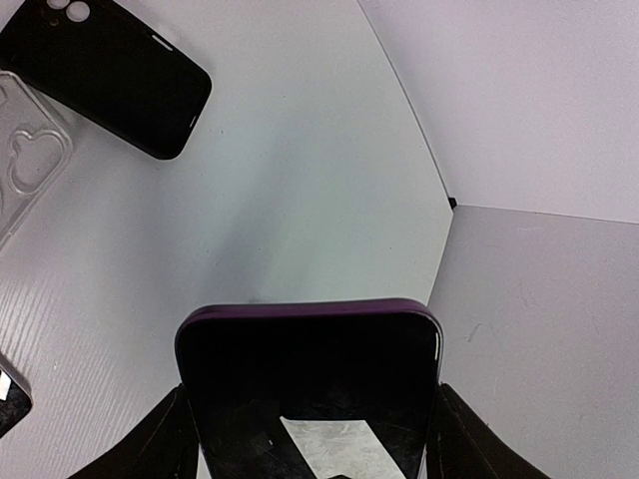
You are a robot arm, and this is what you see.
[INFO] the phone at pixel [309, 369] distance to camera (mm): 83
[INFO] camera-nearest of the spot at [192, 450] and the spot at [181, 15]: spot at [192, 450]
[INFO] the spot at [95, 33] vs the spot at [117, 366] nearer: spot at [95, 33]
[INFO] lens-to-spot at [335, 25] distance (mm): 360
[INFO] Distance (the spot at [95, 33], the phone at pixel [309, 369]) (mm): 230
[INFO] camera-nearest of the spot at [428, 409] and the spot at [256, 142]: spot at [428, 409]
